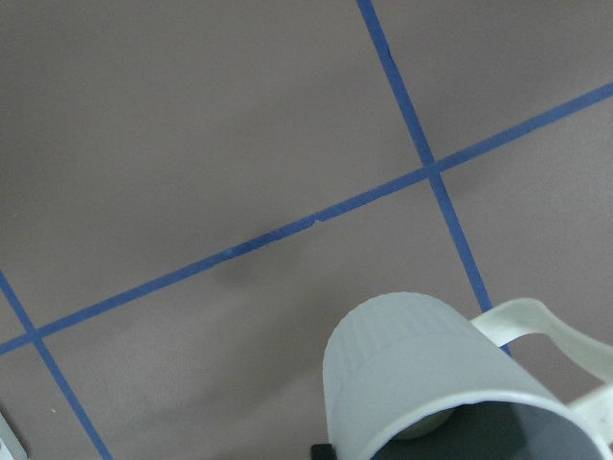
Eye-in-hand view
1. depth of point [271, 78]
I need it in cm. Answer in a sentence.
Along the camera's viewing axis, point [271, 78] is 35.6 cm out.
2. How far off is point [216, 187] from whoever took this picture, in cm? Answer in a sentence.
From the lens, point [216, 187] is about 37.7 cm away.
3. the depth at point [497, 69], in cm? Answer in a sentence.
Point [497, 69] lies at roughly 34.2 cm from the camera.
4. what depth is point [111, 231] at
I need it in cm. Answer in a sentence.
Point [111, 231] has a depth from the camera of 39.3 cm.
